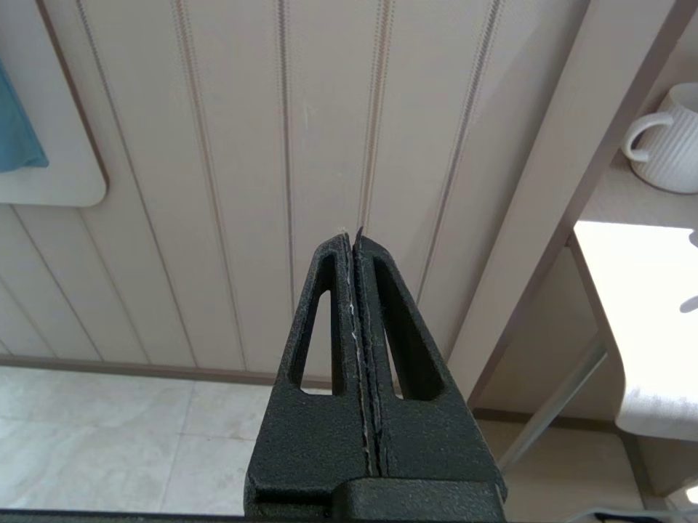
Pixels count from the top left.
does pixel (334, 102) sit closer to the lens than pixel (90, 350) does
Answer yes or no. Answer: yes
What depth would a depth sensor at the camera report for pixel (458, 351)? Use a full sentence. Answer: The camera is separated from pixel (458, 351) by 91.8 cm.
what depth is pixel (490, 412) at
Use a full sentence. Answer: From the viewpoint of this photo, pixel (490, 412) is 112.5 cm away.
